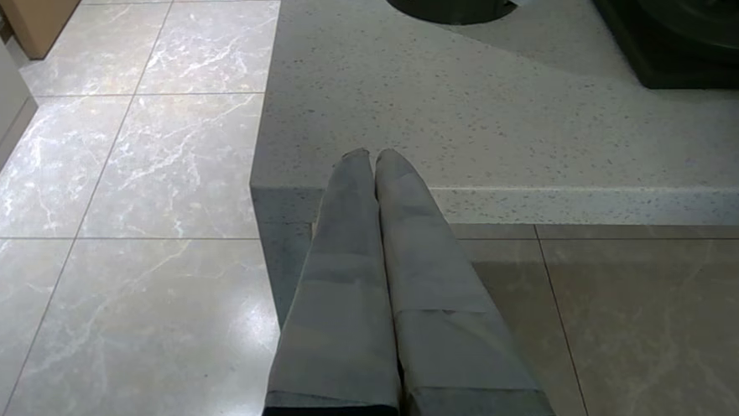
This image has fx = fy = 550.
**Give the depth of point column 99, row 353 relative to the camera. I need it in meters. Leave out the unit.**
1.192

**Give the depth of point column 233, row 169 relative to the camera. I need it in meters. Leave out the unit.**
1.608

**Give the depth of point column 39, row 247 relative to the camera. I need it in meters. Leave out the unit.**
1.386

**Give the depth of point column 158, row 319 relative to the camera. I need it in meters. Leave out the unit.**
1.257

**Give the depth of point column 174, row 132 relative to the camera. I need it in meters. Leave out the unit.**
1.720

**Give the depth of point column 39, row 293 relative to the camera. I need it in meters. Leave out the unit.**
1.291

